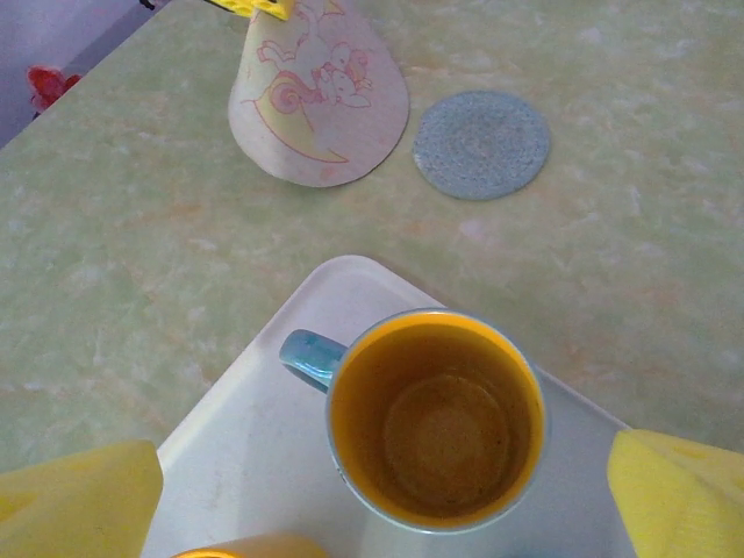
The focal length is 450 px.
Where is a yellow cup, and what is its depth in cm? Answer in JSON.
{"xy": [437, 417], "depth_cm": 27.3}
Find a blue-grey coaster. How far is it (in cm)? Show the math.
Position in the image: (481, 145)
Endpoints: (414, 145), (549, 145)
Size in the image = 549 - 414 = 135 px
Real size ≈ 10.5 cm
Distance from the camera = focal length · real size / size in the image = 450 · 10.5 / 135 = 35.0 cm
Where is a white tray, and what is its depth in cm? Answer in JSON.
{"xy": [249, 470], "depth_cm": 28.8}
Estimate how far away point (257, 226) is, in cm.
37.2
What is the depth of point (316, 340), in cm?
20.9
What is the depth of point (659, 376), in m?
0.269
